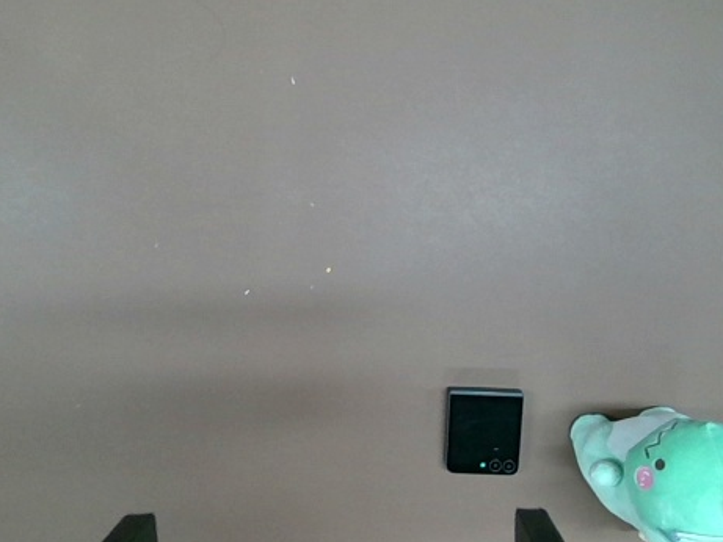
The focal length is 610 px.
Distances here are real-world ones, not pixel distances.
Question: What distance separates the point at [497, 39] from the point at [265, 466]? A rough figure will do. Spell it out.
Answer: Eighteen inches.

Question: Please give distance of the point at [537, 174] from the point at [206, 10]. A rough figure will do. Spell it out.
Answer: Thirteen inches.

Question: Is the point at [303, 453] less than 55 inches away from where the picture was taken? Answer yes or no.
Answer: Yes.

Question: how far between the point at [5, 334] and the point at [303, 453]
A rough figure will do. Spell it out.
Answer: Twelve inches.

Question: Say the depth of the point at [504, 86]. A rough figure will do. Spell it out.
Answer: Twenty-two inches.

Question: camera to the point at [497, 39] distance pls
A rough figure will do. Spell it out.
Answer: Twenty-two inches.

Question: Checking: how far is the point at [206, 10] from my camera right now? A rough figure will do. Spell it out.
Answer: Twenty-three inches.

